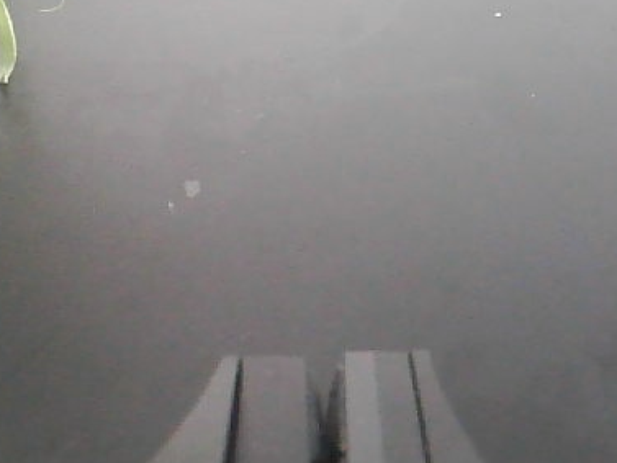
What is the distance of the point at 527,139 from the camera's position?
0.417m

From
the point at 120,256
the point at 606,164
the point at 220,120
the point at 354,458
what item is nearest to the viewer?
the point at 354,458

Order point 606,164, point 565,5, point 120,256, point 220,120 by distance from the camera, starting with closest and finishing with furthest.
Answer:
1. point 120,256
2. point 606,164
3. point 220,120
4. point 565,5

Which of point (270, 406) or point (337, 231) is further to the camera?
point (337, 231)

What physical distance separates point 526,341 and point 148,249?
16.6cm

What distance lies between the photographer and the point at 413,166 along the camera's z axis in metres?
0.403

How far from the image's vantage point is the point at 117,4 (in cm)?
59.1

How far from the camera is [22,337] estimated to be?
0.318m

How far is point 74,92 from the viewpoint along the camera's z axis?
1.582 feet

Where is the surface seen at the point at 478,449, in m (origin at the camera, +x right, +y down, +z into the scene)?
(0.056, 0.071, 0.266)

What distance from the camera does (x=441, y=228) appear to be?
1.187ft

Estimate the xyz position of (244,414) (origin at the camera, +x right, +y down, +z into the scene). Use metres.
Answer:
(-0.008, 0.024, 0.105)

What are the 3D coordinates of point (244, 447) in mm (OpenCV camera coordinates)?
(-8, 26, 99)

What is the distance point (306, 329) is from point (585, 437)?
0.352ft

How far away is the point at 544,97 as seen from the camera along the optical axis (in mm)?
451

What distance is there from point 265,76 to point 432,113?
0.110m

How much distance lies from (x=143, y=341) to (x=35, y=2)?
1.255 ft

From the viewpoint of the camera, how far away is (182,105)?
46.3 centimetres

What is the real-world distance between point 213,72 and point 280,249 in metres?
0.181

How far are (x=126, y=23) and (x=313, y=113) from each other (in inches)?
7.43

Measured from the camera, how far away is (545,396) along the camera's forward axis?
283 millimetres

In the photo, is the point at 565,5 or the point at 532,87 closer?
the point at 532,87
